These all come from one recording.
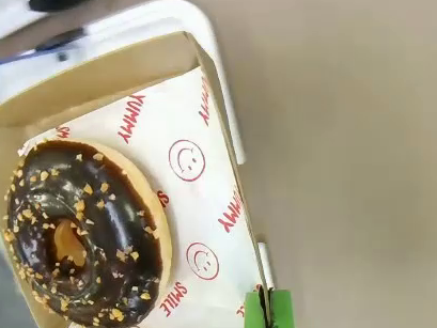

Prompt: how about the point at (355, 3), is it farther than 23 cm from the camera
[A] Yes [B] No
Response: A

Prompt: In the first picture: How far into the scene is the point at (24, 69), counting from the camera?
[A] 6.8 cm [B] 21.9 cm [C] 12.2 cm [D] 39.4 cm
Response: D

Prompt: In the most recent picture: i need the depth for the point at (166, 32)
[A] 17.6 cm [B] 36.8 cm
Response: B

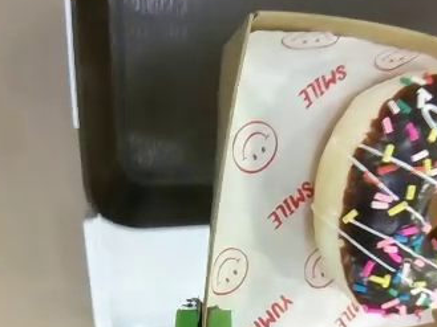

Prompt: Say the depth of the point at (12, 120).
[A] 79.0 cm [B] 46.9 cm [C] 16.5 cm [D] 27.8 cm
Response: B

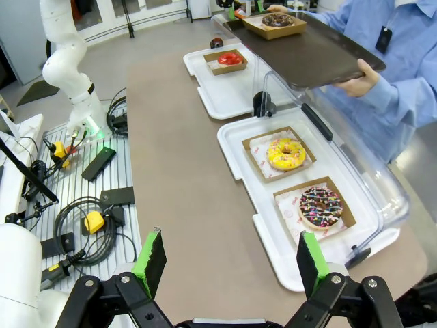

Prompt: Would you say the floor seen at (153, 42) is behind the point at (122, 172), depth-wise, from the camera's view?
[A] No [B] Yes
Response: B

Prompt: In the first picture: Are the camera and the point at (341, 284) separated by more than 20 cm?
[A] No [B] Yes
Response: B

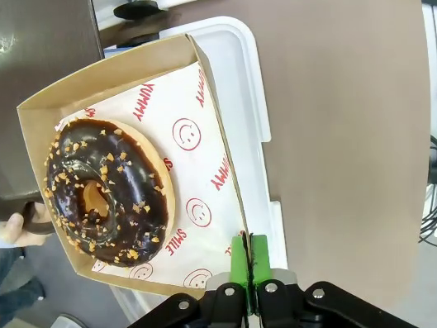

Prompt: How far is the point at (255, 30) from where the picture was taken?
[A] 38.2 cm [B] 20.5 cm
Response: A

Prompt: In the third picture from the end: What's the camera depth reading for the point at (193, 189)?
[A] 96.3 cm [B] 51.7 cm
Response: B

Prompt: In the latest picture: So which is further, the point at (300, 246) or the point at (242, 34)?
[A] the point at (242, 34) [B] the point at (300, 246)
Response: B

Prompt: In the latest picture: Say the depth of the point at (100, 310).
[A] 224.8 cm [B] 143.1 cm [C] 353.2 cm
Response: A

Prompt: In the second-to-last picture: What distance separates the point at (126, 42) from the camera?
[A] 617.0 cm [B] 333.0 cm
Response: B

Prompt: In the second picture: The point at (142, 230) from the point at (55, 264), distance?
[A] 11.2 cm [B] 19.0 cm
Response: A

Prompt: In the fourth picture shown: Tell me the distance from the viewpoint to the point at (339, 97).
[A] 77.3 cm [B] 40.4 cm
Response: B

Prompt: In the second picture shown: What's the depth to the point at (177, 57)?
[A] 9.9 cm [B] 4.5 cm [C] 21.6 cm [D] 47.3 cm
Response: D

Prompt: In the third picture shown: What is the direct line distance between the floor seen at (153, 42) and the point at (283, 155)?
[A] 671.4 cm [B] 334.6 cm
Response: B

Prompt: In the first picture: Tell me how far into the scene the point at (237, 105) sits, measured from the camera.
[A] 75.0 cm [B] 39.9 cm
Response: B

